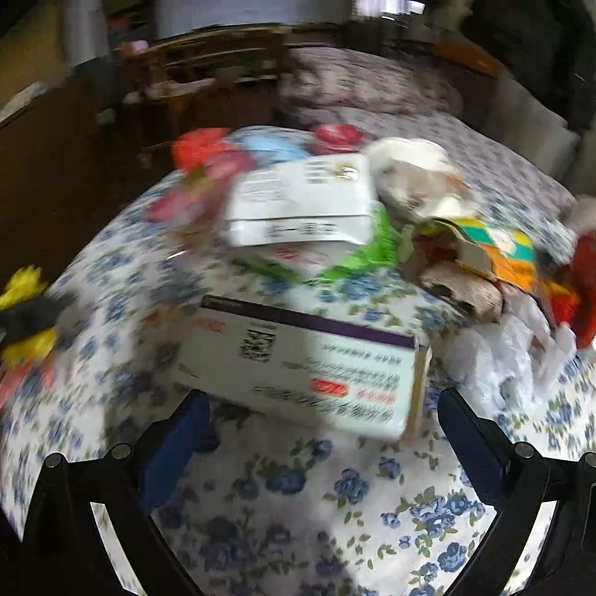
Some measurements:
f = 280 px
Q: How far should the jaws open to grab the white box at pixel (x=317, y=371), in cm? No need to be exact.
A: 5 cm
